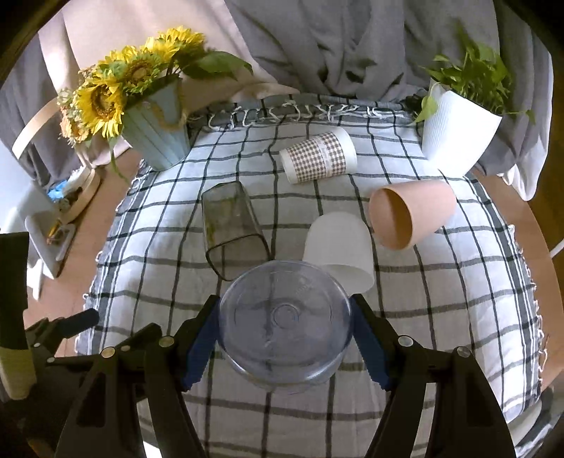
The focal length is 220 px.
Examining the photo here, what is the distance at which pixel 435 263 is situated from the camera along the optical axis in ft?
0.726

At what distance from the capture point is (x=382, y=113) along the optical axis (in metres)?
0.383

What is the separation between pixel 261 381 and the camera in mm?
83

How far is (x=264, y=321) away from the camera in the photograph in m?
0.097

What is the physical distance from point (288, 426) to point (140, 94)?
459 mm

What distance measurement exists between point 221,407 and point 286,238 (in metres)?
0.206

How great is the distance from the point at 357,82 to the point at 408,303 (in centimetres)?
44.0

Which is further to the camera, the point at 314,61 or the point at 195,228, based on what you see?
the point at 314,61

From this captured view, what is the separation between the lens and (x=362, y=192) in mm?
289

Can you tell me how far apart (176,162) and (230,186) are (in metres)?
0.233

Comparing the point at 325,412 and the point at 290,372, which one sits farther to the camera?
the point at 325,412

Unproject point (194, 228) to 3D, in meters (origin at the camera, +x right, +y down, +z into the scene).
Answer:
(-0.126, -0.019, 0.283)

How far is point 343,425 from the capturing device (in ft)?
0.478

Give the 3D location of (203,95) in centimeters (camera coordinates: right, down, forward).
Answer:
(-18.0, -32.6, 37.7)

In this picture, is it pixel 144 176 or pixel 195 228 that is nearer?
pixel 195 228

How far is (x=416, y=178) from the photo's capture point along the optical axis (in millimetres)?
298

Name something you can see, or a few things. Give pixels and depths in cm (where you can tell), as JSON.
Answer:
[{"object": "white cup", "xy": [340, 247], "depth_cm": 17.6}, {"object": "smoky glass", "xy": [230, 226]}, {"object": "clear plastic cup", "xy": [284, 326]}, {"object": "sunflower pot", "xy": [158, 134], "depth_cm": 29.8}, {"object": "pink cup", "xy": [411, 217], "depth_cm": 18.1}, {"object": "checked cloth", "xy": [441, 317], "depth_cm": 18.7}]

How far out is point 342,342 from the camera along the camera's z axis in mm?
90
